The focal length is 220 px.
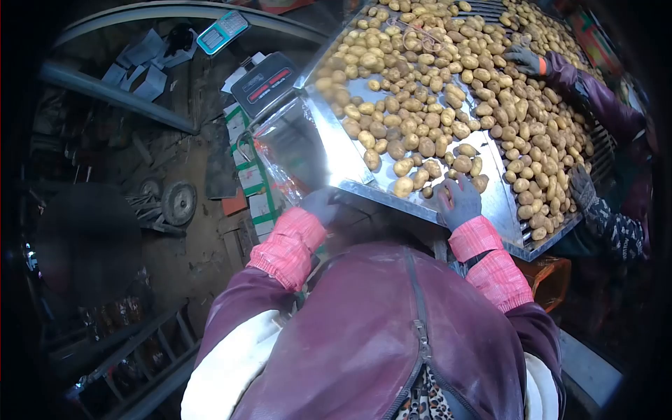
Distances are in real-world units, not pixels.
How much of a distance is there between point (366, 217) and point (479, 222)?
823mm

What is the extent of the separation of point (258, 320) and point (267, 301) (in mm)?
58

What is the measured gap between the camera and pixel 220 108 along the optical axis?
4.329 ft

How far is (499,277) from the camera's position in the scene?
279 mm

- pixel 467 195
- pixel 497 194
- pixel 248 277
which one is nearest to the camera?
pixel 248 277

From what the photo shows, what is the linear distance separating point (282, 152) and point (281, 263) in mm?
977

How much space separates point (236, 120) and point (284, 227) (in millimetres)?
1292

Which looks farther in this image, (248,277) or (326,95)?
(326,95)

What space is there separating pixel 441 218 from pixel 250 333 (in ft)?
1.33

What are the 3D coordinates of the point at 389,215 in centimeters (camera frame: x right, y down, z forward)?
(27.3, 2.6, 110.3)

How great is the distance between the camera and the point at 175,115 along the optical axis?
55.94 inches

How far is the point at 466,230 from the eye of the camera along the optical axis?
362mm

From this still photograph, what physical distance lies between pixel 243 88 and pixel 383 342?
1166 mm

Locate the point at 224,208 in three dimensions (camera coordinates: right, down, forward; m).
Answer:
(-0.781, -0.014, 1.349)

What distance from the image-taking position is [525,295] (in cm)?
23.1

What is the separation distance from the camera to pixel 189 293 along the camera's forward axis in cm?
135.9

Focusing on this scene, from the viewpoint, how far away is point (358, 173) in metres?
0.49

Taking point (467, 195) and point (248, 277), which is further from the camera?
point (467, 195)

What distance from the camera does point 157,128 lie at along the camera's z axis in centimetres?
153.7

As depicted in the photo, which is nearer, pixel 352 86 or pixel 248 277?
pixel 248 277

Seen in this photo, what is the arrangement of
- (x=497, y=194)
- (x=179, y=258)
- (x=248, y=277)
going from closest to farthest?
(x=248, y=277) < (x=497, y=194) < (x=179, y=258)

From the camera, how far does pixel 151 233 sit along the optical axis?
1.49 meters

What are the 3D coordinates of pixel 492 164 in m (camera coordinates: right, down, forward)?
(0.402, -0.119, 0.443)
